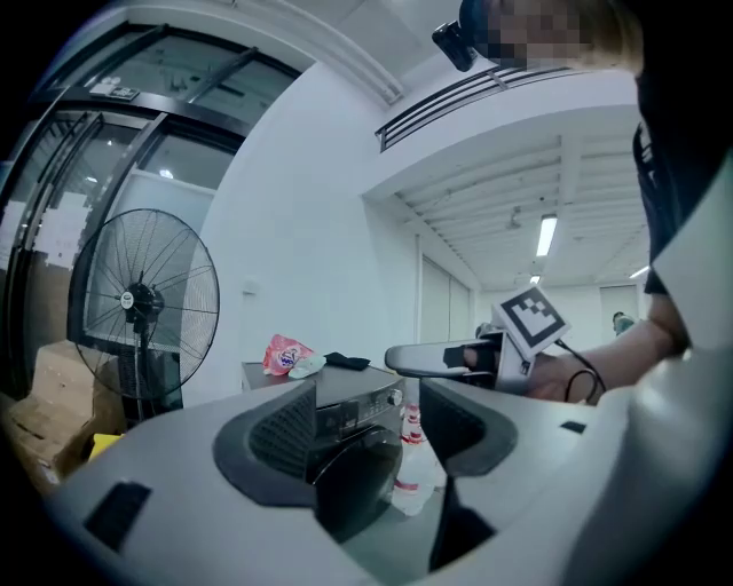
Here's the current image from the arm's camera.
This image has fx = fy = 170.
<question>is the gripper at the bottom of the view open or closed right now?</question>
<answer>It's open, with a clear gap between the two fingers.</answer>
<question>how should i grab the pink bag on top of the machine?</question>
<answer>Pinch it gently and keep it upright, since the bag looks soft and could spill if it's open.</answer>
<question>In terms of distance from the camera, does the washing machine at pixel (348,429) exceed pixel (474,179)?</question>
<answer>no</answer>
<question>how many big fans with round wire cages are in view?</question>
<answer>There is one, standing on the left by the glass doors.</answer>
<question>Please tell me the depth of pixel (497,234) as seen from the camera. Round it. Reply in plain English.</question>
<answer>2.5 m from the camera.</answer>
